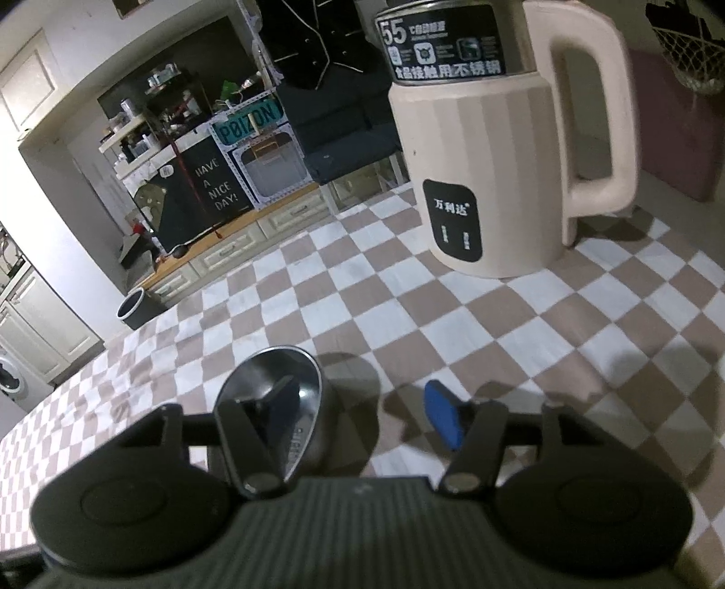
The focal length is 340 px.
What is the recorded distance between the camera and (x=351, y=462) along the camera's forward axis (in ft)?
0.665

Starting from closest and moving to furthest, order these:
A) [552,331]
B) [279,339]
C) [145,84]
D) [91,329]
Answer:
[552,331] < [279,339] < [145,84] < [91,329]

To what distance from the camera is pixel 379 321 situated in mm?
277

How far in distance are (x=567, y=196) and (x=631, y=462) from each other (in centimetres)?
21.9

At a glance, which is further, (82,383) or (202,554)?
(82,383)

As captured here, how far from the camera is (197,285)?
1.959 metres

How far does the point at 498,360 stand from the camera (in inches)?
8.51

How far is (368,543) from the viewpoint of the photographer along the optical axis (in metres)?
0.043

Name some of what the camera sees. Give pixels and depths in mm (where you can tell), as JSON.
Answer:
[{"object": "bowl", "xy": [254, 390]}, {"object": "tall cream electric kettle", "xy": [490, 181], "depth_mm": 206}]

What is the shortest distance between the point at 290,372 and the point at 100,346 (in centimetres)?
260.9

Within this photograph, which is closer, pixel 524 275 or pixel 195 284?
pixel 524 275

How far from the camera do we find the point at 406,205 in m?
0.382

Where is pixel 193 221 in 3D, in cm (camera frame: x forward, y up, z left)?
(180.2, 51.9, 100.9)

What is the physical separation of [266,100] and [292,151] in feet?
1.082

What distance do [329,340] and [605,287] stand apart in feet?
0.769

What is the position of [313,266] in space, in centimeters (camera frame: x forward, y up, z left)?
(35.9, 4.4, 5.2)

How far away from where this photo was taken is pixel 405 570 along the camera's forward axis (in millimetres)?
37

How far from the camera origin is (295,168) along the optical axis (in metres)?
1.759
